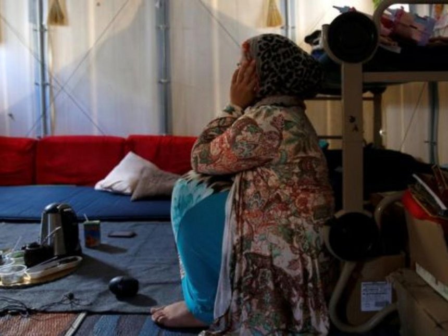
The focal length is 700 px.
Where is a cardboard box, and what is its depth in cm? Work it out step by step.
Location: (371, 287)
Endpoints: (349, 323), (393, 254)
Apparent size = √((393 − 349)² + (323 − 254)²) = 82 px
Physical size ≈ 34.0 cm
Distance from the camera = focal length × physical size ÷ apparent size = 700 × 34.0 ÷ 82 = 290.2 cm
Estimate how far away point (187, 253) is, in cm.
295.2
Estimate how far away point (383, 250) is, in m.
2.983
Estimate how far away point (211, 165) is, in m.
2.879
